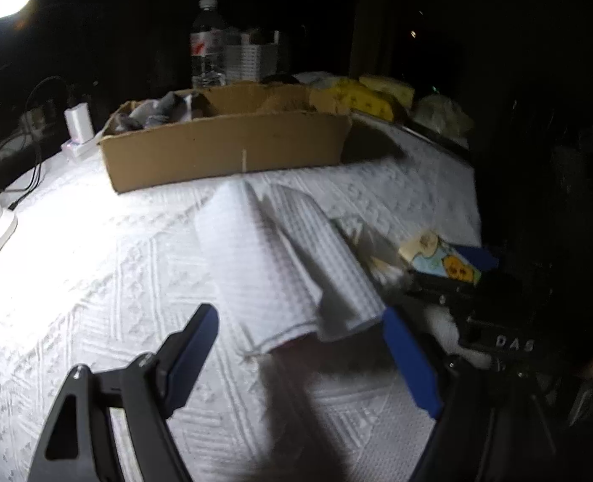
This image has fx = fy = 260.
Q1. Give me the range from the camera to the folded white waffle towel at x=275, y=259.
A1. ~12.4 centimeters

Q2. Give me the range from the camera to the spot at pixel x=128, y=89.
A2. ~39.0 centimeters

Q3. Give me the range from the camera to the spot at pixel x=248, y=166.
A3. ~25.9 centimeters

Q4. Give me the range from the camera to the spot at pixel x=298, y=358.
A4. ~13.7 centimeters

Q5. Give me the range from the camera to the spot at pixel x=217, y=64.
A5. ~40.1 centimeters

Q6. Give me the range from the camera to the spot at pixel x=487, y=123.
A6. ~150.9 centimeters

